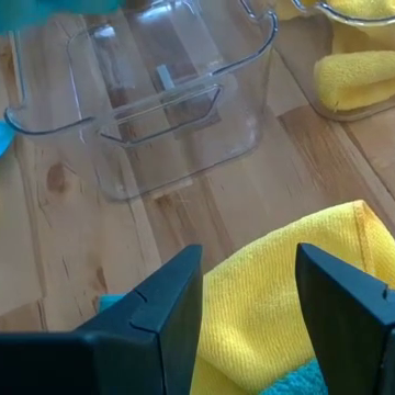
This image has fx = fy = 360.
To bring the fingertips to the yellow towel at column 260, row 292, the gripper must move 1.3 cm right, 6.6 cm down and 7.6 cm forward.
